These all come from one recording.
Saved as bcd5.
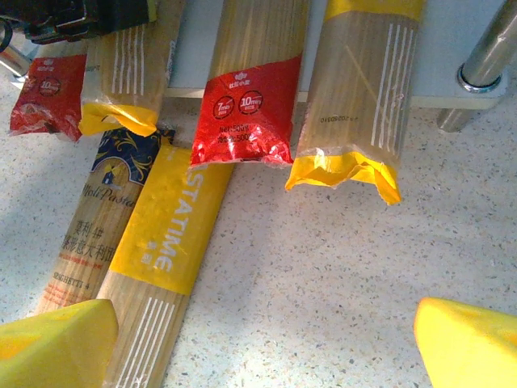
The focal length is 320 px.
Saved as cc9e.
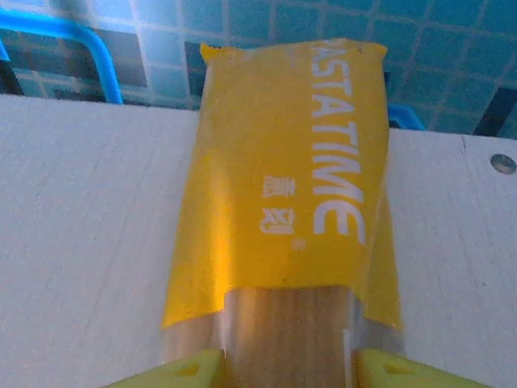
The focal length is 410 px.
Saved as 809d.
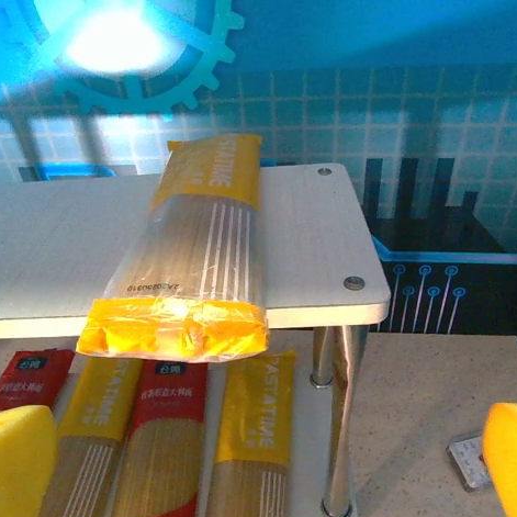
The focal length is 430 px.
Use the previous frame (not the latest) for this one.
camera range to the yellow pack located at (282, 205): 5 in.
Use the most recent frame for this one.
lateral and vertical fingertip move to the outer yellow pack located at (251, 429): 1 in to the left; 11 in down.
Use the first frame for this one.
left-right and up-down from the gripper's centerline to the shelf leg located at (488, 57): 6 in to the right; 3 in up.
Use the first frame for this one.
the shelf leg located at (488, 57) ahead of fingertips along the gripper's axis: 7 in.
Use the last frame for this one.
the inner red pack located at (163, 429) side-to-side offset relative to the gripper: 4 in to the left.
